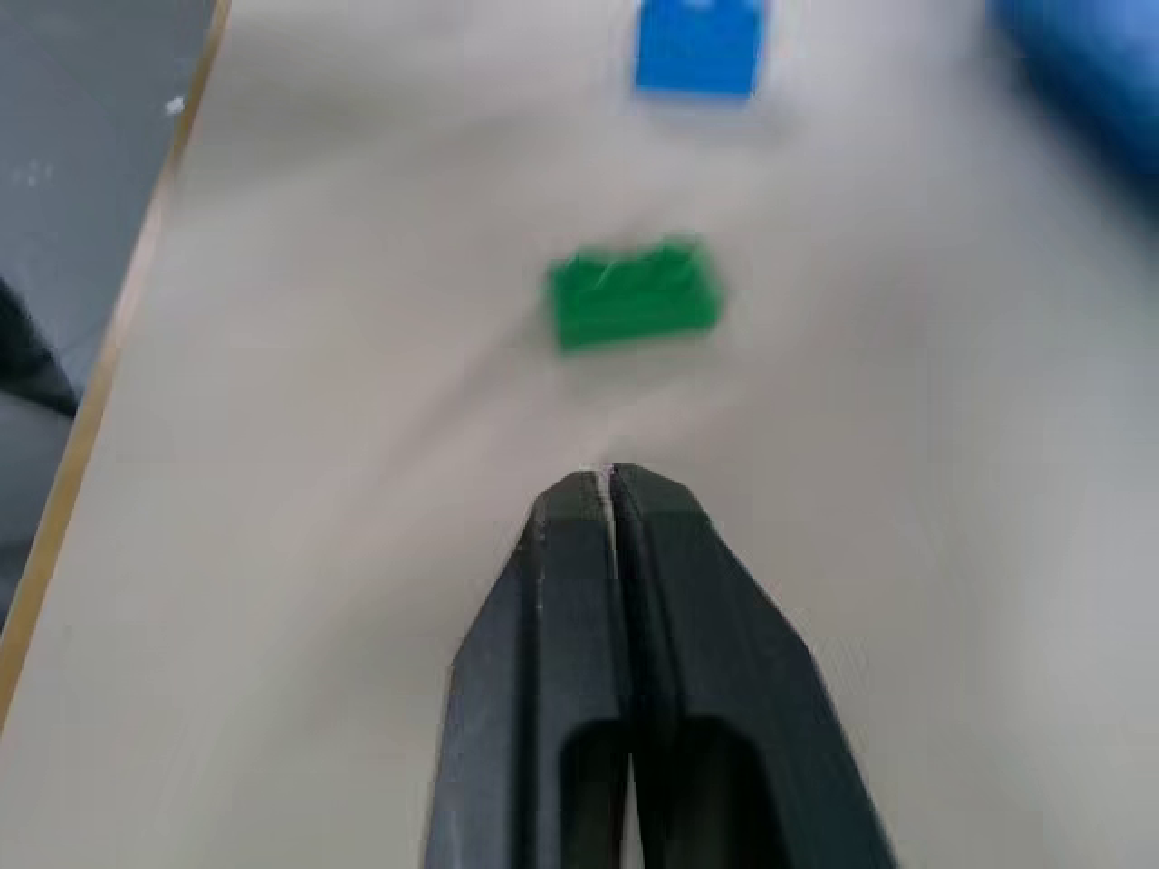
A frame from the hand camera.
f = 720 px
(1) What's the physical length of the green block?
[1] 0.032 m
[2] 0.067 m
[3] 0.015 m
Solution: [1] 0.032 m
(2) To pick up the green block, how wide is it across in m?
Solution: 0.017 m
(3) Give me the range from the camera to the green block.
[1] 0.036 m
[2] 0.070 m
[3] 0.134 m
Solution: [3] 0.134 m
